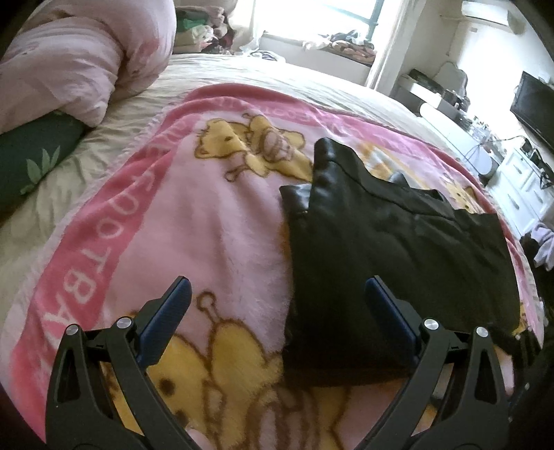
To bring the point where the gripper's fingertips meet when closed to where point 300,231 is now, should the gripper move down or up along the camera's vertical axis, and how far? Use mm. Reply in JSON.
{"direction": "up", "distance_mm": 26}

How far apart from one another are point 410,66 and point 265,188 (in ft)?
9.927

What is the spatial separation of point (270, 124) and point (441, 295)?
0.384 meters

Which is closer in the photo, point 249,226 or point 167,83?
point 249,226

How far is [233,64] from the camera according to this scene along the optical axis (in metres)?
0.921

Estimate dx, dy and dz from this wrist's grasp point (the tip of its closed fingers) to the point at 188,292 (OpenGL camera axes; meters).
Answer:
(-0.048, -0.005, 0.024)

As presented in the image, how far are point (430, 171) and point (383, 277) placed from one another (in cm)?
46.3

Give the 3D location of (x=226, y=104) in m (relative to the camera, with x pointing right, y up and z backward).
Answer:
(-0.115, 0.270, -0.430)

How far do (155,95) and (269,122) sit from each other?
0.414 metres

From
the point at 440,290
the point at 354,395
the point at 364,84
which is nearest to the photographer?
the point at 354,395

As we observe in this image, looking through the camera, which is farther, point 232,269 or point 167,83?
point 167,83

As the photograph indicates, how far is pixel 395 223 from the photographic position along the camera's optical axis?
211 millimetres

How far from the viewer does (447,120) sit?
1341mm

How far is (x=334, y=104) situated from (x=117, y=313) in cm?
80.9

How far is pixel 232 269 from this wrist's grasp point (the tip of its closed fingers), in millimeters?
69

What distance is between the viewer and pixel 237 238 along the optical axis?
21.0 centimetres

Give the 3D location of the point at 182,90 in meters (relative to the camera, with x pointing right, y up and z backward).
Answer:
(-0.293, 0.410, -0.530)

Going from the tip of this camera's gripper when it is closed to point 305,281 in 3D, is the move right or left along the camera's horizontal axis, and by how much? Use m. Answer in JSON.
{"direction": "right", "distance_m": 0.022}

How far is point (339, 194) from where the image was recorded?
0.197 meters

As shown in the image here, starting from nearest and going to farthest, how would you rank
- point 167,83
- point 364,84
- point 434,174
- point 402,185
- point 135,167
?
point 135,167
point 402,185
point 434,174
point 167,83
point 364,84

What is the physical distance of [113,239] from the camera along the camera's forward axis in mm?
179

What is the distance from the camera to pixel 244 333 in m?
0.149

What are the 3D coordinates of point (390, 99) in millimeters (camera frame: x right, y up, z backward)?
(825, 887, -1207)

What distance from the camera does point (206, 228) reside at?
0.693ft

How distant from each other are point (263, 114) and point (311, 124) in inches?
4.46

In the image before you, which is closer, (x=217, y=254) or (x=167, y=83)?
(x=217, y=254)

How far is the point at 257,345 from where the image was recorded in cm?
14.5
